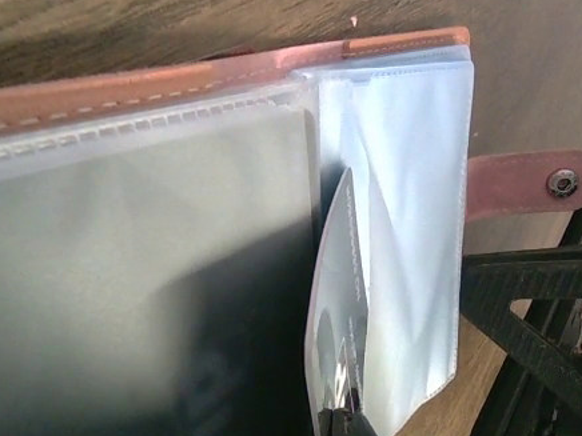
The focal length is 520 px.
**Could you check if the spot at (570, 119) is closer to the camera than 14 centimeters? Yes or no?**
no

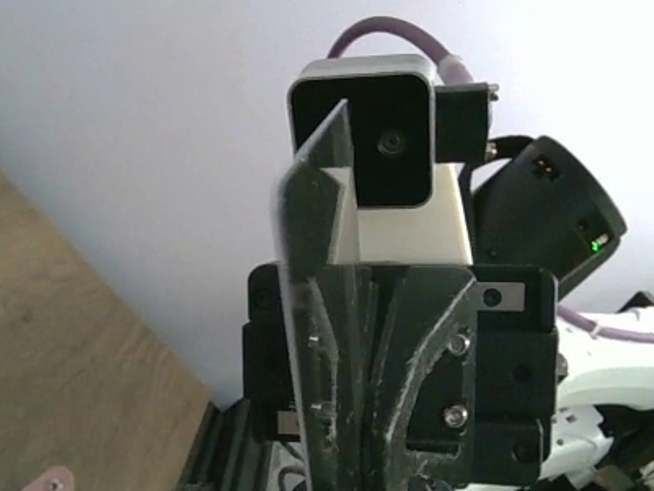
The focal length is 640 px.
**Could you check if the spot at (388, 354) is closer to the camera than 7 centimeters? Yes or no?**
no

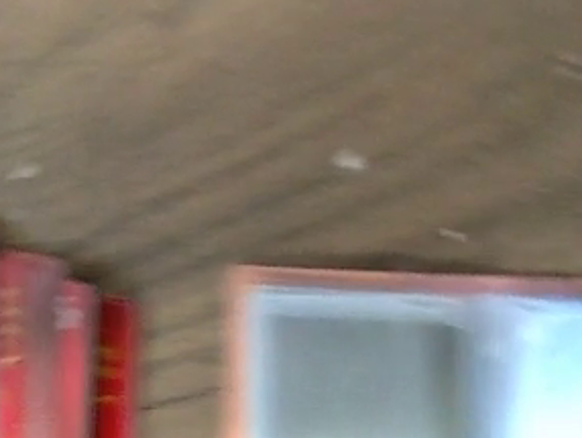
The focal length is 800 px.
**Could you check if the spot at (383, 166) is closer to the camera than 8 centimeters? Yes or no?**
no

